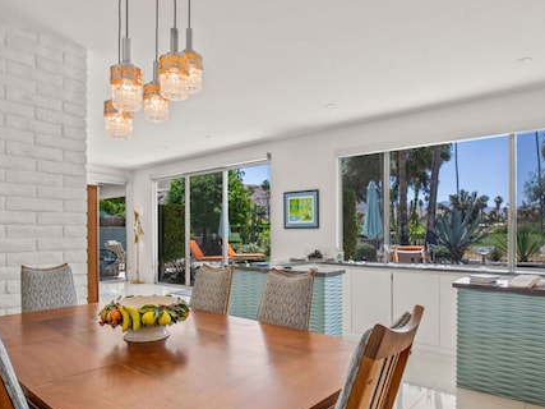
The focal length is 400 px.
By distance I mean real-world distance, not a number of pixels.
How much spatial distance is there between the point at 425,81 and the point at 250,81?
5.41 feet

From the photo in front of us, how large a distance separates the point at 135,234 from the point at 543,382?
8004 mm

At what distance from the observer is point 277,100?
4442mm

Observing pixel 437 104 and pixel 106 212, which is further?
pixel 106 212

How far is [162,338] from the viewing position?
1775mm

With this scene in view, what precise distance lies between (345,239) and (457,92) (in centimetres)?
225

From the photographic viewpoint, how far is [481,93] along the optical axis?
4.18 m

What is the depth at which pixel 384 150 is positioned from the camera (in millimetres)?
5047

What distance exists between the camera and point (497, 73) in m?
3.67

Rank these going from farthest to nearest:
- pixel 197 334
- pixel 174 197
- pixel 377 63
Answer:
pixel 174 197 > pixel 377 63 > pixel 197 334

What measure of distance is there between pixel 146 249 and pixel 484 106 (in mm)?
7065

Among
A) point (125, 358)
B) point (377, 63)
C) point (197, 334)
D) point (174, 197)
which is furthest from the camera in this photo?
point (174, 197)

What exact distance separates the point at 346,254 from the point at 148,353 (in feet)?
13.4

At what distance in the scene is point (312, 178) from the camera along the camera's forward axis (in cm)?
573

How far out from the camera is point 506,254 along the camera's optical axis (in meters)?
4.25

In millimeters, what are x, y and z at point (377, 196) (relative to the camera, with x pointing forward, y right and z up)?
(5194, 1351, 98)

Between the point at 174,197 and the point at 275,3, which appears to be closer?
the point at 275,3

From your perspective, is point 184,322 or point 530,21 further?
point 530,21

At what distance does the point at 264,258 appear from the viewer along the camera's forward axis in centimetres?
664

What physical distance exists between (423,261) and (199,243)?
4456 millimetres

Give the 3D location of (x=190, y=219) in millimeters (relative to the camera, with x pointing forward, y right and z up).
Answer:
(8005, -1647, -307)

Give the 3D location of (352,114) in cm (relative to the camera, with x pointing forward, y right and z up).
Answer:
(491, 97, 108)

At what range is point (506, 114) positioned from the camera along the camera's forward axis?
13.8 feet
